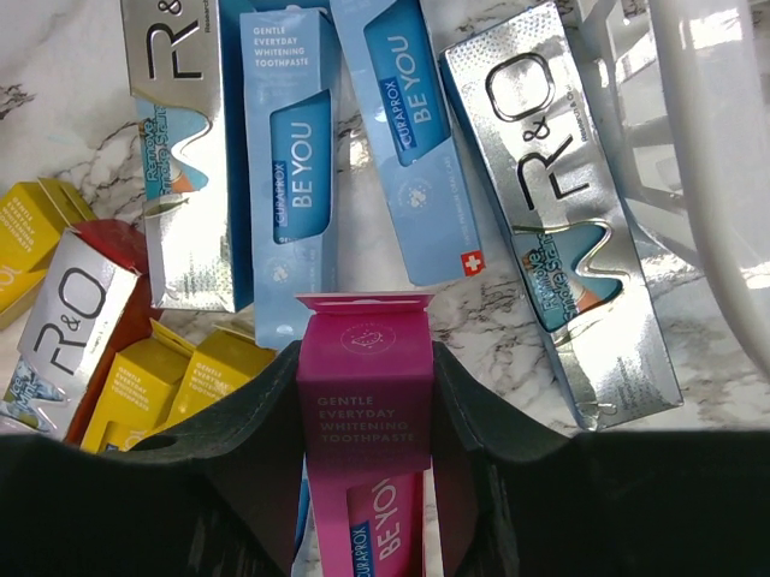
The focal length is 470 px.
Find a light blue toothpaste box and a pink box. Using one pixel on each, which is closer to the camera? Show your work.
Light blue toothpaste box: at (292, 59), depth ~ 21.0 cm
Pink box: at (365, 375), depth ~ 11.8 cm
Comparison: 11.8 < 21.0
Closer: pink box
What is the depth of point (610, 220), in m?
0.199
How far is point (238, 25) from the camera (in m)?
0.212
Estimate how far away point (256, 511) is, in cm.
7.7
